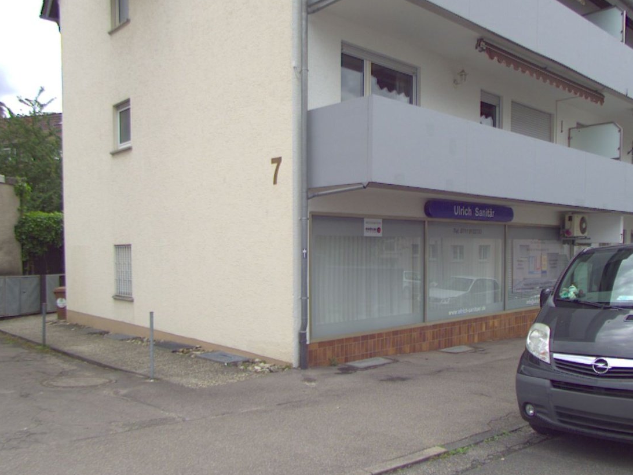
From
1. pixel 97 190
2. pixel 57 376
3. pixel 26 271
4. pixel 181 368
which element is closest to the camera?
pixel 57 376

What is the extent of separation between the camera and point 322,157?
8.70 meters

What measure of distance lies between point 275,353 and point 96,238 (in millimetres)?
7523

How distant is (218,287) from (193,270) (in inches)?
35.8

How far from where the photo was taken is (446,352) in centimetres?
1064

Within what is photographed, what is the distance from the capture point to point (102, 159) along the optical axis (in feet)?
46.3

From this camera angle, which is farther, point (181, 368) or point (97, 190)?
point (97, 190)

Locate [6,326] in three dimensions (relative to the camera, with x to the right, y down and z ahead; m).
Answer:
(-8.25, 2.30, 15.10)

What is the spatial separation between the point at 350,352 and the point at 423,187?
288cm

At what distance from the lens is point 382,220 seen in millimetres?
10164

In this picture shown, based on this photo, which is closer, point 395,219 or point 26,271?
point 395,219

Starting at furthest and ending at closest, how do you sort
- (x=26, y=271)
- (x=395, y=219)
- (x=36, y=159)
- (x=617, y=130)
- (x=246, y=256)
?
1. (x=36, y=159)
2. (x=26, y=271)
3. (x=617, y=130)
4. (x=395, y=219)
5. (x=246, y=256)

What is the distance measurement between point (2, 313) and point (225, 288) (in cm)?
994

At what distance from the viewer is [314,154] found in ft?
29.0

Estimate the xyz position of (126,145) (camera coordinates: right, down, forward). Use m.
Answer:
(-4.28, -1.99, 13.04)

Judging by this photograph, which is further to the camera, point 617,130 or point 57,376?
point 617,130

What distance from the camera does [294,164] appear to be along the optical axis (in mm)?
8819

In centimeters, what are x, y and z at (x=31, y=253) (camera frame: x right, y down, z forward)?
(-922, 49, 1849)

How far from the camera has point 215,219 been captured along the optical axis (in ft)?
34.2

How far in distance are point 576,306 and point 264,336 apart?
511 centimetres

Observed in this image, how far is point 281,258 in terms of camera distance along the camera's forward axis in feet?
29.5

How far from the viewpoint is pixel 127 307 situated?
13.1 m

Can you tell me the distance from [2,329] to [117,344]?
521cm
